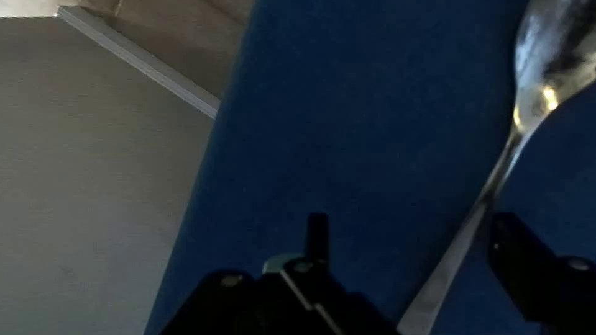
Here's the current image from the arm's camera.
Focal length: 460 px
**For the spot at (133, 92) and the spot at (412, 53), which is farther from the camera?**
the spot at (133, 92)

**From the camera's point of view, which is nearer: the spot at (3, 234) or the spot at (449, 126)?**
the spot at (449, 126)

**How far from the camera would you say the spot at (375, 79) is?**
~16.2 centimeters

